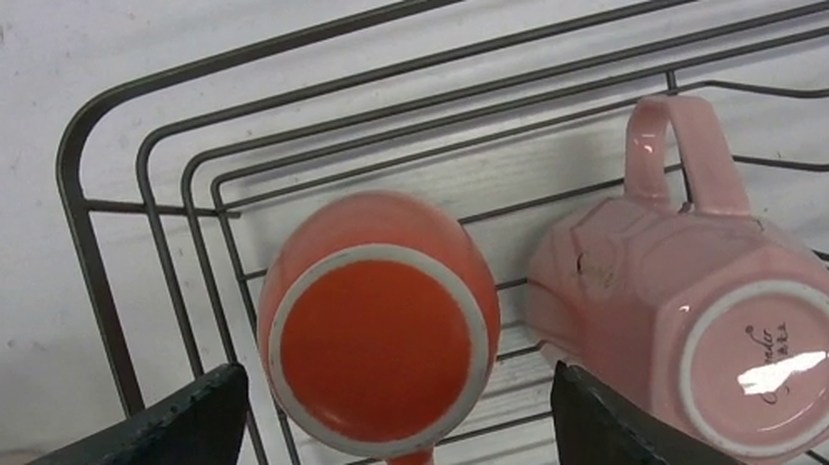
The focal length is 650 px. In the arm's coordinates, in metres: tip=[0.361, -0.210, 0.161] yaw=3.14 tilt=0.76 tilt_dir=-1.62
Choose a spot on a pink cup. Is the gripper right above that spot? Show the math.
Pink cup: pixel (704, 327)
Going straight down, the gripper lands at: (394, 390)
Offset right in the picture ≈ 0.080 m
Offset up in the picture ≈ 0.018 m
Picture right, in the arm's axes = (cos(yaw), sin(yaw)) = (cos(3.14), sin(3.14)) = (-1.000, 0.002)
Picture up, in the arm's axes = (-sin(yaw), cos(yaw)) = (-0.002, -1.000)
Move = offset right × picture right + offset up × picture up = 0.080 × (-1.000, 0.002) + 0.018 × (-0.002, -1.000) = (-0.080, -0.018) m
Target = tip + move = (0.361, -0.210) + (-0.080, -0.018) = (0.281, -0.228) m
Length of the move = √((-0.080)² + (-0.018)²) = 0.082 m
Lined up (within 0.02 m)? 0.082 ≥ 0.02, so no
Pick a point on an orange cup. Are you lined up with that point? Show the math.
Orange cup: pixel (379, 327)
Going straight down, the gripper lands at: (394, 390)
Offset right in the picture ≈ -0.003 m
Offset up in the picture ≈ 0.017 m
Picture right, in the arm's axes = (cos(yaw), sin(yaw)) = (cos(3.14), sin(3.14)) = (-1.000, 0.002)
Picture up, in the arm's axes = (-sin(yaw), cos(yaw)) = (-0.002, -1.000)
Move = offset right × picture right + offset up × picture up = -0.003 × (-1.000, 0.002) + 0.017 × (-0.002, -1.000) = (0.003, -0.017) m
Target = tip + move = (0.361, -0.210) + (0.003, -0.017) = (0.364, -0.227) m
Length of the move = √(0.003² + (-0.017)²) = 0.017 m
Lined up (within 0.02 m)? 0.017 < 0.02, so yes
